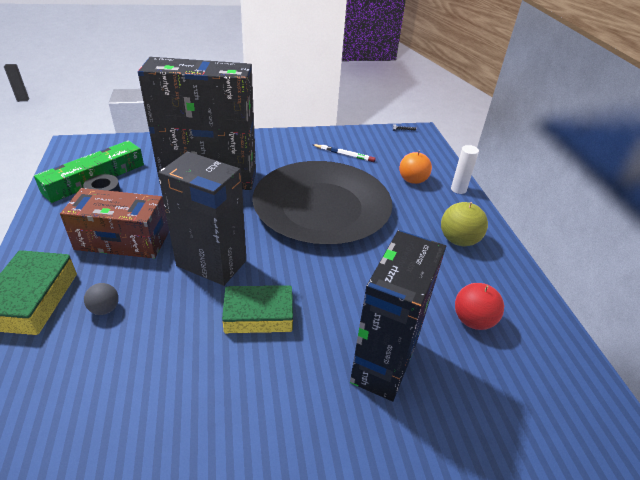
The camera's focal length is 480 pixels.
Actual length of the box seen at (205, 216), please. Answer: 7.1 inches.
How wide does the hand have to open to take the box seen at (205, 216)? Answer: 4.1 inches.
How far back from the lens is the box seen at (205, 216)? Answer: 24.8 inches.
